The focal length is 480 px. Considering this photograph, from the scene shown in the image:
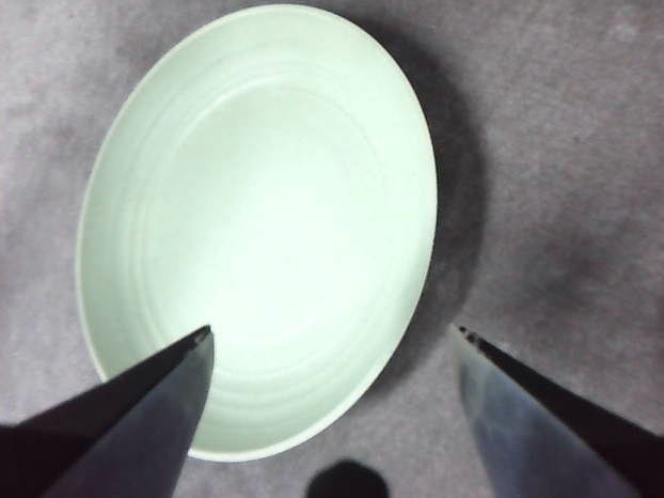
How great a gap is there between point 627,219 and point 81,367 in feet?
0.95

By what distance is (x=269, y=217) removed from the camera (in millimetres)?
231

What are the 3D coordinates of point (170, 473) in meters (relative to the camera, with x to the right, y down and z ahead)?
(-0.035, 0.049, 0.106)

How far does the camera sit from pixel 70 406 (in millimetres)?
86

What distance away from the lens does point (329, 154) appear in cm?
21.9

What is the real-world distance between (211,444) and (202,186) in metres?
0.13

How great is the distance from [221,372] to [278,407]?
0.04 m

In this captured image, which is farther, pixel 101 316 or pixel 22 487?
pixel 101 316

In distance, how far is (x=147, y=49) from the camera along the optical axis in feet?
0.99

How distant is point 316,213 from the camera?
218 millimetres

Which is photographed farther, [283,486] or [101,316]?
[101,316]

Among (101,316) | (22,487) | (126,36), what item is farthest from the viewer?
(126,36)

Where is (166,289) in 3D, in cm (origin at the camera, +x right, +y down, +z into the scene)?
(-8.8, 2.1, 25.8)

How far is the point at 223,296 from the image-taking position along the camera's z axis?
0.780 ft

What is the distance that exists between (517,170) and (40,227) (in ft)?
1.01

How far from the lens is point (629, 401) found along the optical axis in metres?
0.15

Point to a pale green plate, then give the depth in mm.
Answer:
[259,204], 235 mm

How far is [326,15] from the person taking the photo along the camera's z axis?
0.667 ft
